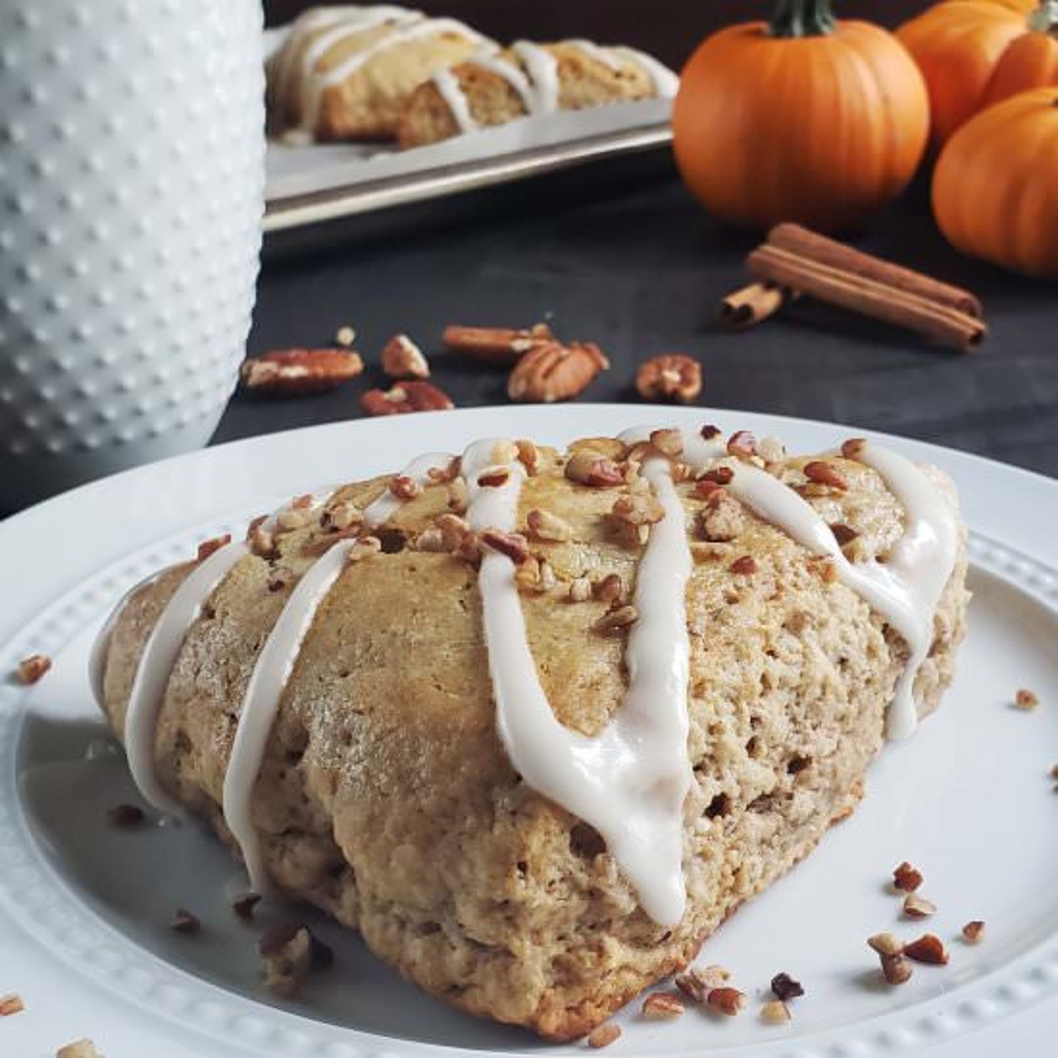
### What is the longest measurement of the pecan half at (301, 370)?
~26 mm

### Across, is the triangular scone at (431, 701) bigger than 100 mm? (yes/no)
no

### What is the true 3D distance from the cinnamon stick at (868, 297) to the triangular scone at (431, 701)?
~298 mm

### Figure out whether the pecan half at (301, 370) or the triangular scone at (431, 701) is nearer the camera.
the triangular scone

